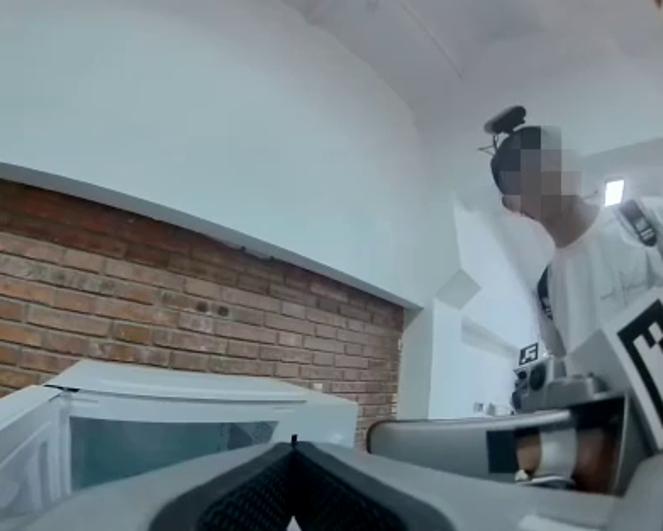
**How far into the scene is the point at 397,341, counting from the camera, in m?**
Its depth is about 1.414 metres.

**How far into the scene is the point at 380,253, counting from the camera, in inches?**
I'd say 47.8 inches.

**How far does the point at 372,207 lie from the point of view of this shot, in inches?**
Close to 49.3 inches.

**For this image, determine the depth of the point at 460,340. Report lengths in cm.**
That's 154.7 centimetres.

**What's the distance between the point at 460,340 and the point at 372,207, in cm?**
My estimate is 101.6 centimetres.

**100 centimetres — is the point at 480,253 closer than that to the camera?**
no

